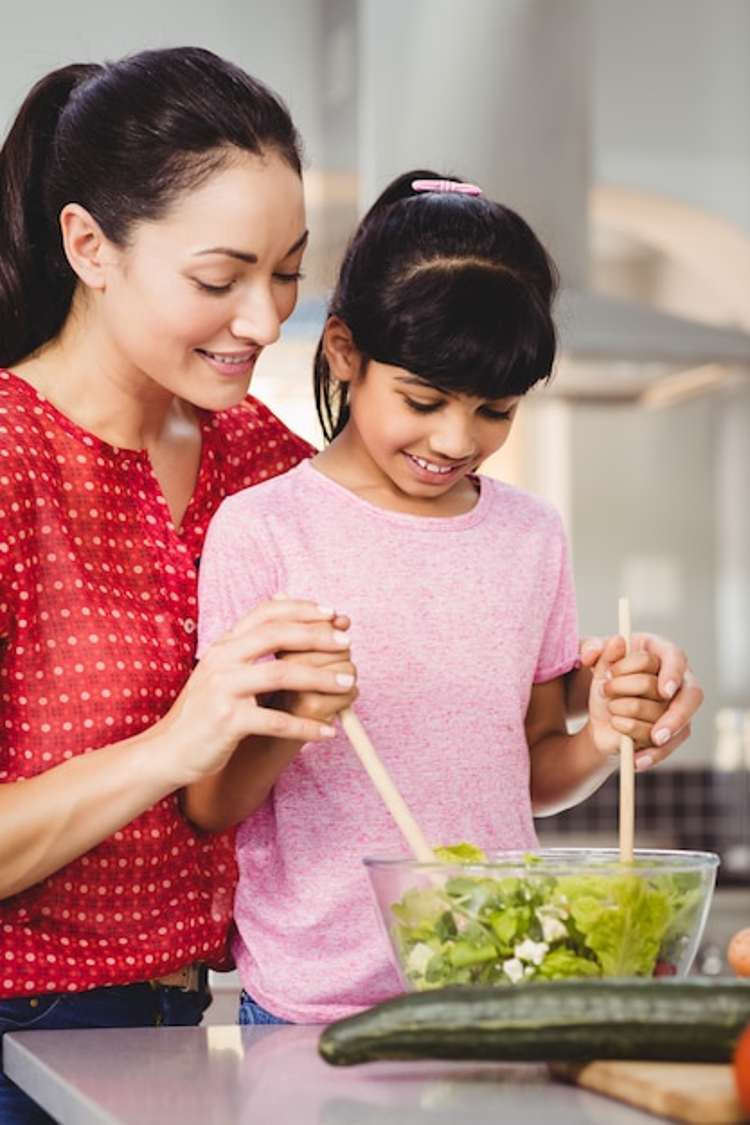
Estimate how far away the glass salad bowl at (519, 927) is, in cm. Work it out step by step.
Edges: (380, 916), (712, 900)
Physical span ≈ 21.1 cm
Span in pixels = √((712 − 380)² + (916 − 900)²) = 332 px
Focal length ≈ 2820 px
Distance from the camera = focal length × physical span / span in pixels = 2820 × 21.1 / 332 = 179.2 cm
